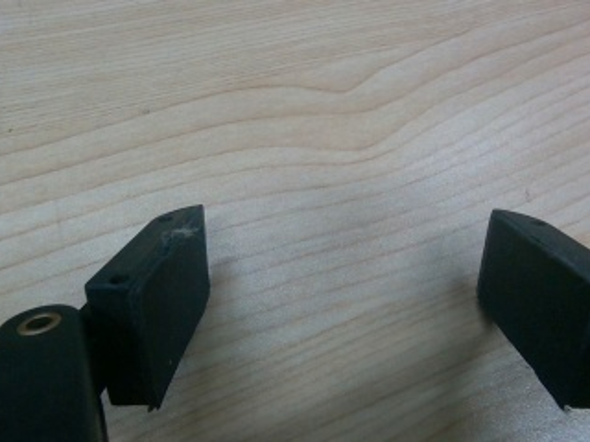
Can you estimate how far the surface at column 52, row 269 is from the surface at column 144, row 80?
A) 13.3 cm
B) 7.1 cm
B
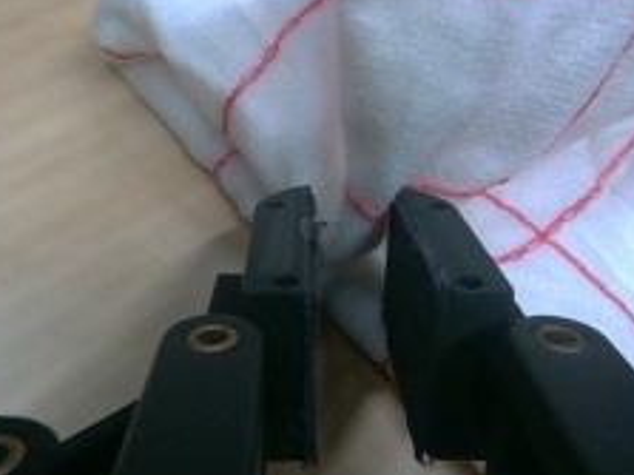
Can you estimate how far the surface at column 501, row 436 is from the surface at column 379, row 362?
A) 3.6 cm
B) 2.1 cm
A
